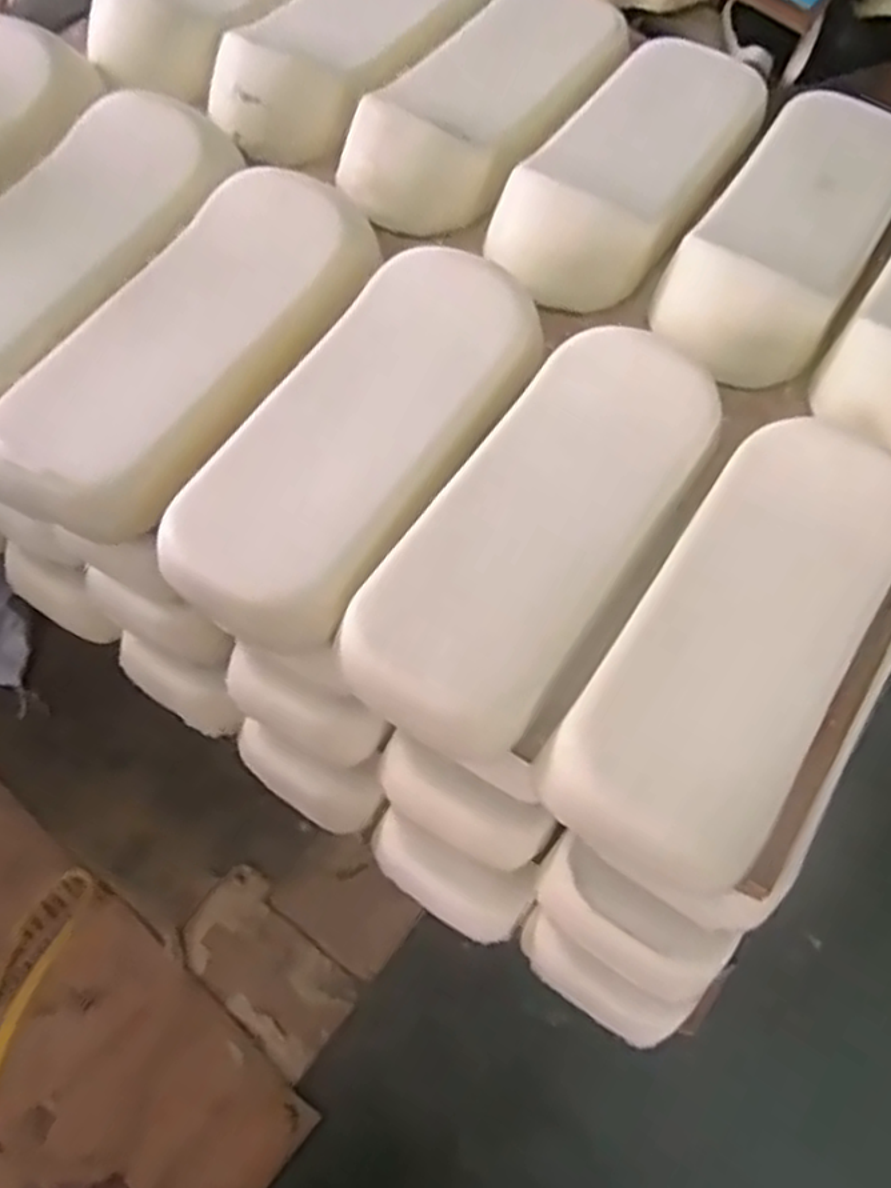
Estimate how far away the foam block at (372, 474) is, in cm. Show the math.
Edges: (486, 261), (214, 623)
True size ~ 37.5 cm
Apparent size = sqrt((486 - 214)**2 + (623 - 261)**2) = 453 px
Focal length ~ 900 px
Distance from the camera = focal length * true size / apparent size = 900 * 37.5 / 453 = 74.5 cm
